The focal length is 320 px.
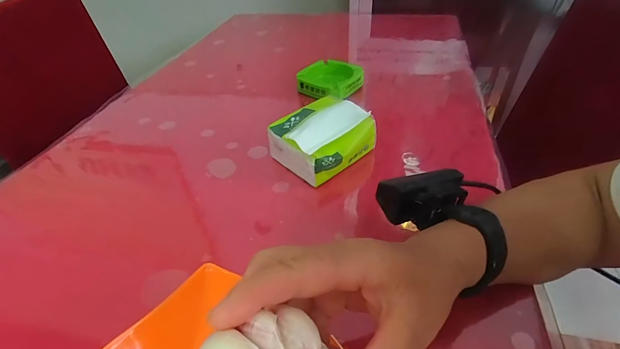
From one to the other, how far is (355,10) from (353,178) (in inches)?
25.35

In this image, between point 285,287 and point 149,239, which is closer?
point 285,287

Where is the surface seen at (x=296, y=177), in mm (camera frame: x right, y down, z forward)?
(-17, 4, 383)

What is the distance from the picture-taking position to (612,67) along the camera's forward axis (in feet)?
1.946

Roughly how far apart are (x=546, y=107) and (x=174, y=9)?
1349 mm

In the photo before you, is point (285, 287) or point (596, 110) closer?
point (285, 287)

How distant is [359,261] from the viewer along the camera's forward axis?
151mm

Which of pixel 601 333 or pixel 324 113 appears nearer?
pixel 324 113

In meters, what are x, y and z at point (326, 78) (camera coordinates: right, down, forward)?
(0.028, -0.167, 0.559)

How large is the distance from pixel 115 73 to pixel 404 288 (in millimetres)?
980

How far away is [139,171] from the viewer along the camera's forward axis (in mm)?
416

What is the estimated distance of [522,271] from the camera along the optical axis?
24.1cm

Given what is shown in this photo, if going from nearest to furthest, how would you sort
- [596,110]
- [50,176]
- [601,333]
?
[50,176] < [601,333] < [596,110]

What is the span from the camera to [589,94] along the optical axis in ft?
2.091

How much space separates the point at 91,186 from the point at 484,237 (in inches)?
17.19

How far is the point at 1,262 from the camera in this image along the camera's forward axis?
328 mm

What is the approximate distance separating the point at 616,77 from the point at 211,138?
747 millimetres

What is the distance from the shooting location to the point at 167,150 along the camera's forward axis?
43.3 cm

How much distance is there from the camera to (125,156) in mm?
439

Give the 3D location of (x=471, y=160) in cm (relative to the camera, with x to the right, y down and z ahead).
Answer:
(21.0, -1.8, 41.7)

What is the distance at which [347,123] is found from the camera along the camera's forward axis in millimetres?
377

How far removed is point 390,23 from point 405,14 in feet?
0.209

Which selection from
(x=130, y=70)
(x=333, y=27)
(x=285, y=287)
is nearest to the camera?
(x=285, y=287)
